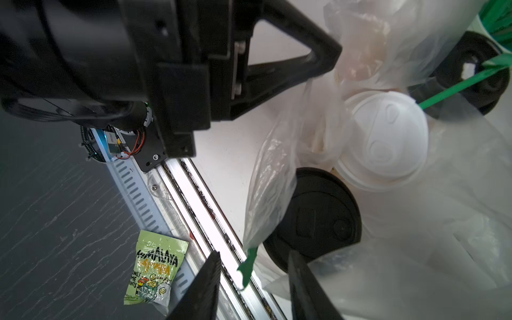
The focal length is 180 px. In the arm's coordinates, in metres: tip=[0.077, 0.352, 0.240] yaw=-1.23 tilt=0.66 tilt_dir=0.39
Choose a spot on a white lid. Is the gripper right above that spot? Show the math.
White lid: at (383, 159)
Where the gripper would land: (256, 251)
Offset right in the picture: about 0.106 m
Offset up in the picture: about 0.061 m
Picture right, in the arm's axes = (cos(yaw), sin(yaw)) = (cos(-1.23), sin(-1.23)) = (0.334, -0.942)
Picture up, in the arm's axes = (-sin(yaw), cos(yaw)) = (0.942, 0.334)
Move = offset right * picture right + offset up * picture up = 0.106 * (0.334, -0.942) + 0.061 * (0.942, 0.334) = (0.093, -0.079) m
New position = tip + move = (0.077, 0.352) + (0.093, -0.079) = (0.170, 0.273) m
Distance to move = sqrt(0.093^2 + (-0.079)^2) = 0.122 m
Lined up (within 0.02 m)? 0.122 >= 0.02, so no
